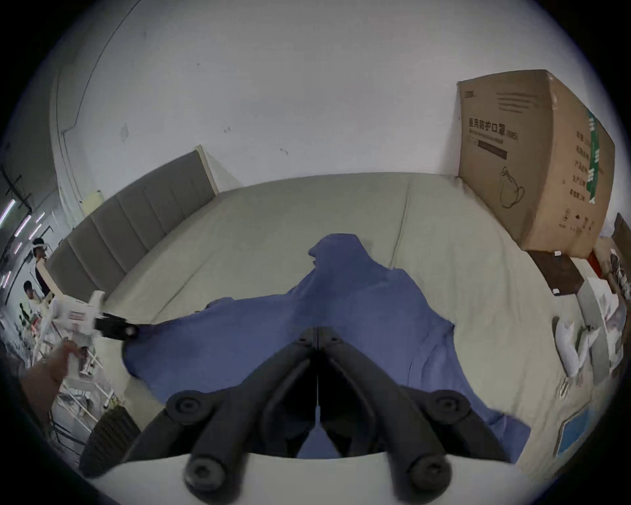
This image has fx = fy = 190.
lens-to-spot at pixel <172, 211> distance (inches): 32.5
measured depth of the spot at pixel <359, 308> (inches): 11.2
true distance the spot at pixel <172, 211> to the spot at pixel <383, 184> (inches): 42.6
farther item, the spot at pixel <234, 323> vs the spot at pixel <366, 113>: spot at pixel <366, 113>
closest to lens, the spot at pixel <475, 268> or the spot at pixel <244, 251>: spot at pixel <475, 268>
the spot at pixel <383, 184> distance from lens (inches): 27.4
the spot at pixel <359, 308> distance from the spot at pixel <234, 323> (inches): 8.6
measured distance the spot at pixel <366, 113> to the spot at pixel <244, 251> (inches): 31.3
